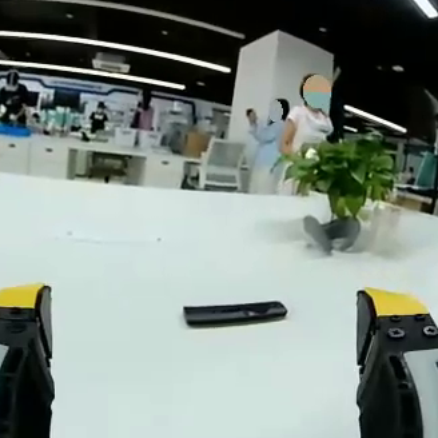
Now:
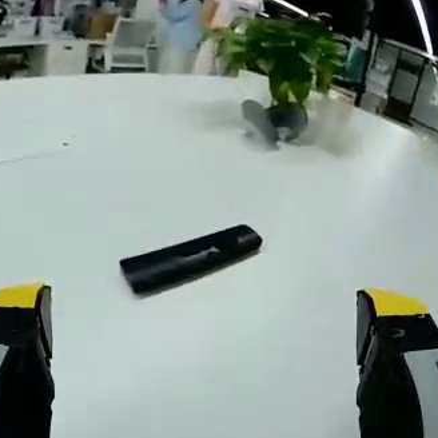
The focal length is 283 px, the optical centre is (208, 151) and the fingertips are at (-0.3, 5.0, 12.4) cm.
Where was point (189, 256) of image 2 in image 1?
[232, 312]
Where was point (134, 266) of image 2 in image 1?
[193, 311]
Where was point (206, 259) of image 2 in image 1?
[244, 316]
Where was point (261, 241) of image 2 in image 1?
[286, 312]
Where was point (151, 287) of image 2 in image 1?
[201, 324]
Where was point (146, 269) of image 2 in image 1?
[200, 314]
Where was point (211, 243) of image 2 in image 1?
[250, 308]
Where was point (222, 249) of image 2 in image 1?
[256, 312]
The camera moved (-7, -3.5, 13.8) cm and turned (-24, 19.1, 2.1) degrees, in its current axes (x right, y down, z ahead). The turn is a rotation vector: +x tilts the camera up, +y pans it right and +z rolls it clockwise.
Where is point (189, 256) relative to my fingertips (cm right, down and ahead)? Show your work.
In image 1: (232, 312)
Lens distortion: too large to triangulate
Depth by eye ≈ 24.9 cm
Right of the camera ≈ -1.7 cm
Down from the camera ≈ 9.7 cm
Offset = (right, down, depth) − fingertips = (-1.7, 9.7, 24.9) − (-0.3, 5.0, 12.4) = (-1.4, 4.7, 12.5) cm
Between the fingers? no
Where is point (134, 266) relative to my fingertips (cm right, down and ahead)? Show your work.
In image 1: (193, 311)
Lens distortion: too large to triangulate
Depth by eye ≈ 22.5 cm
Right of the camera ≈ -6.4 cm
Down from the camera ≈ 9.9 cm
Offset = (right, down, depth) − fingertips = (-6.4, 9.9, 22.5) − (-0.3, 5.0, 12.4) = (-6.1, 4.9, 10.1) cm
Between the fingers? no
